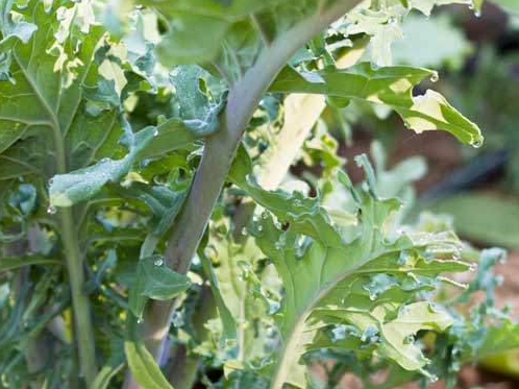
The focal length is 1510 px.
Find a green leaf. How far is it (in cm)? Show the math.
Pixel: (387, 95)
Opposite edges: (285, 70), (480, 132)
Apparent size = √((480 − 285)² + (132 − 70)²) = 205 px
Real size ≈ 8.7 cm
Distance = focal length × real size / apparent size = 1510 × 8.7 / 205 = 64.1 cm
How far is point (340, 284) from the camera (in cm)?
68.7
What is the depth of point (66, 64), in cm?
67.9
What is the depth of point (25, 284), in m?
0.772
